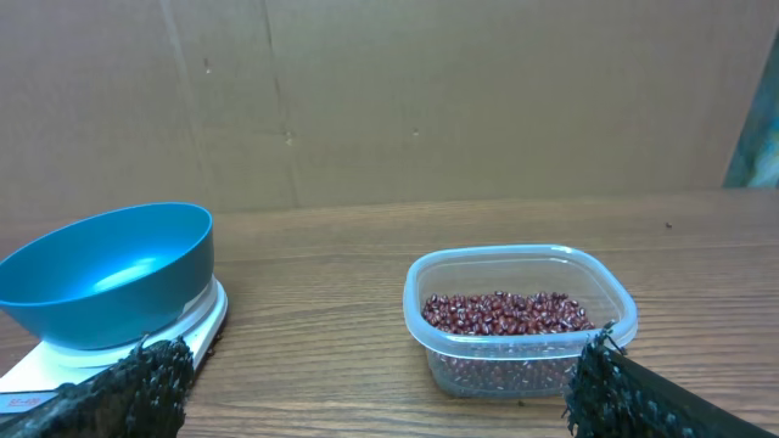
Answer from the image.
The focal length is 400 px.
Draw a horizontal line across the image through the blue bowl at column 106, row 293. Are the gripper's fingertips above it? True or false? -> False.
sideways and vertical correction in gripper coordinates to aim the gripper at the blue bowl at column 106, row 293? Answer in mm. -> left by 198, then down by 93
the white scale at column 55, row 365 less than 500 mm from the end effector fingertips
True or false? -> True.
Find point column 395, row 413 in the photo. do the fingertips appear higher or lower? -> Higher.
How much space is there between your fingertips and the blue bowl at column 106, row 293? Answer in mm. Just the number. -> 269
